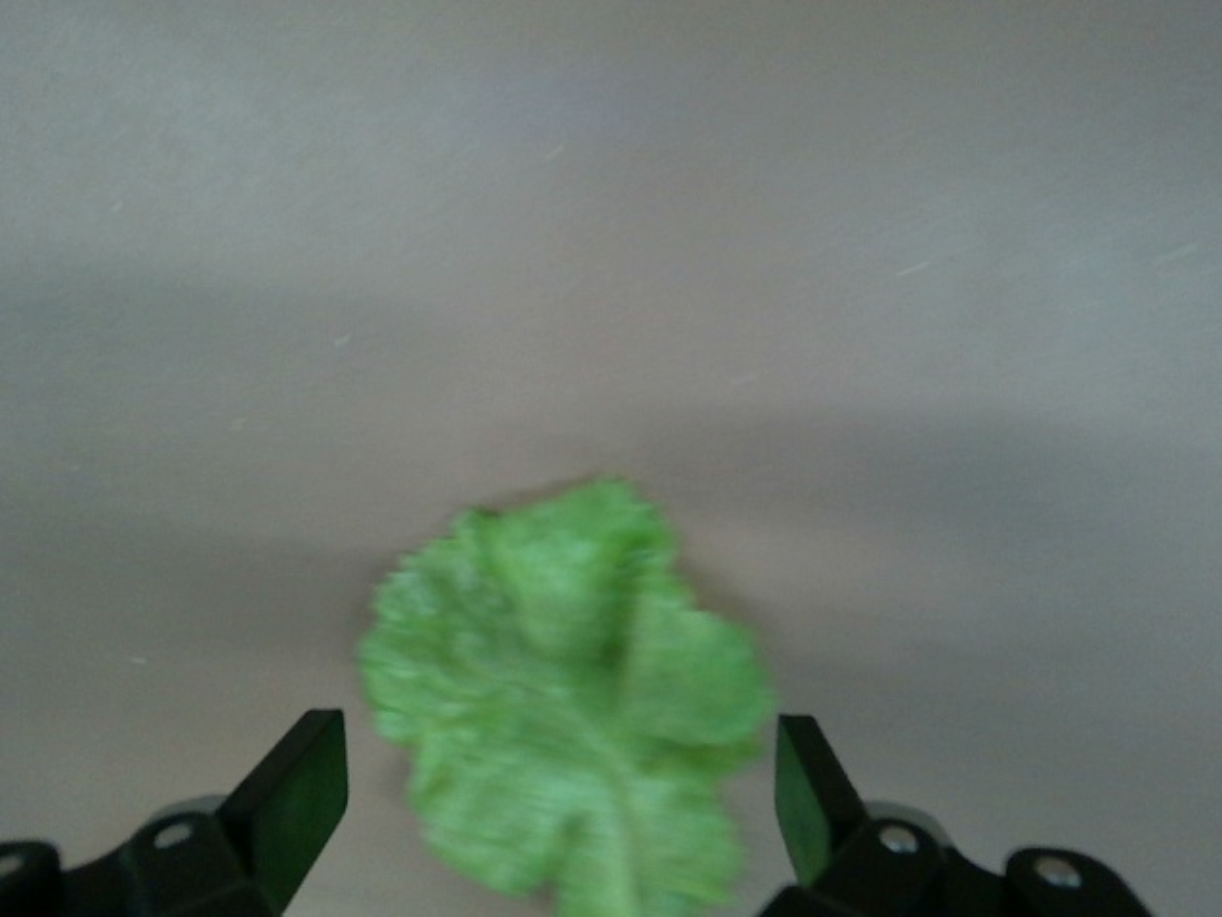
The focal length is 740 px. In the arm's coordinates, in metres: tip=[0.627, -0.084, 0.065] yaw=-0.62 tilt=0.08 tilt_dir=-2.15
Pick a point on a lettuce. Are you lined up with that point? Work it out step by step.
Lettuce: pixel (575, 711)
Spot straight below the gripper: (576, 633)
Offset right in the image ~ -0.001 m
Offset up in the image ~ -0.025 m
Image right, in the arm's axes = (cos(yaw), sin(yaw)) = (cos(-0.62), sin(-0.62)) = (0.814, -0.581)
Image up, in the arm's axes = (-sin(yaw), cos(yaw)) = (0.581, 0.814)
Move = offset right * image right + offset up * image up = -0.001 * (0.814, -0.581) + (-0.025) * (0.581, 0.814) = (-0.015, -0.020) m
Goal = tip + move = (0.627, -0.084) + (-0.015, -0.020) = (0.612, -0.104) m
Distance to move = sqrt((-0.015)**2 + (-0.020)**2) = 0.025 m
Lined up (within 0.02 m)? 0.025 >= 0.02, so no
